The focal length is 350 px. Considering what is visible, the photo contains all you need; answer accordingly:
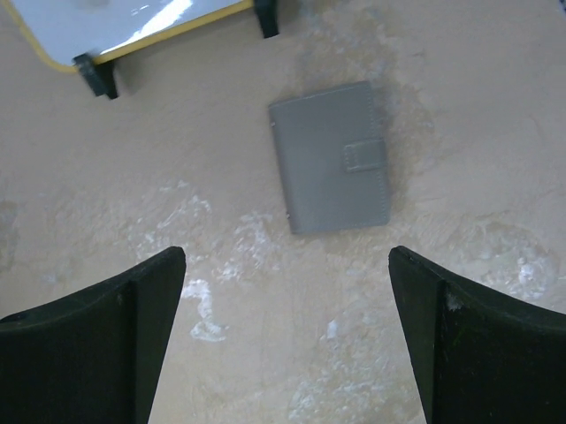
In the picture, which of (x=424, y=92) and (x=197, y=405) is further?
(x=197, y=405)

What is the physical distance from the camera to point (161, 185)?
12.14 inches

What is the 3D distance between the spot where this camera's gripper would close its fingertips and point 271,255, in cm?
14.7

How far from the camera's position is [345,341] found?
289 millimetres

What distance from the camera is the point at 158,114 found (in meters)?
0.302

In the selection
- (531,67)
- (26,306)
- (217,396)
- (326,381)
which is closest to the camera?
(531,67)

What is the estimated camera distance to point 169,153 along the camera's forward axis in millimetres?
304

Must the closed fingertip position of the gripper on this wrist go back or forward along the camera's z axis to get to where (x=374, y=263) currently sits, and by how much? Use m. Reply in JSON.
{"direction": "forward", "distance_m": 0.129}

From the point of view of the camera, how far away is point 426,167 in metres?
0.264

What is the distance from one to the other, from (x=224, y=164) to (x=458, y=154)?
0.610ft

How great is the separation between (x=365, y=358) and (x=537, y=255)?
153mm

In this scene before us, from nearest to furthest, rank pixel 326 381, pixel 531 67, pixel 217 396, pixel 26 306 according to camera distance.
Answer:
pixel 531 67, pixel 326 381, pixel 217 396, pixel 26 306

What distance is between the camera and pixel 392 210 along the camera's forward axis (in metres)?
0.273

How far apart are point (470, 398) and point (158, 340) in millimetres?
97

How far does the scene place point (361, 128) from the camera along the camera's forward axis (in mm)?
262

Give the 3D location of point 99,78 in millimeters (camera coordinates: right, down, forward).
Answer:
(-149, -109, 271)

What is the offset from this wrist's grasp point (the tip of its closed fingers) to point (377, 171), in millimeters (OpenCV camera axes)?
(67, -49, 110)

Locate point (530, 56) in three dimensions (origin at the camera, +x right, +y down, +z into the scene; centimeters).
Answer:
(17.2, -11.4, 24.4)

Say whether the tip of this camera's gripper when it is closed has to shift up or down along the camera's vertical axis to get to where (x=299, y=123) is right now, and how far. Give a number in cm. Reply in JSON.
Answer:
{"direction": "up", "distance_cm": 9.0}

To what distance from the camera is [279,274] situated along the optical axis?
11.62 inches

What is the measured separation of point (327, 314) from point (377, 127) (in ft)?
0.510

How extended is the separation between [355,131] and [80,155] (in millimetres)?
253

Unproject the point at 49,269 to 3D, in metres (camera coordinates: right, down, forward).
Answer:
(-0.238, 0.053, 0.341)

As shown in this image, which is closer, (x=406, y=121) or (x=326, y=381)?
(x=406, y=121)

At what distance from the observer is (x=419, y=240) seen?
270 millimetres

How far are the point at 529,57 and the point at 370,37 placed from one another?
0.369ft

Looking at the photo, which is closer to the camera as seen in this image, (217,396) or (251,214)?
(251,214)
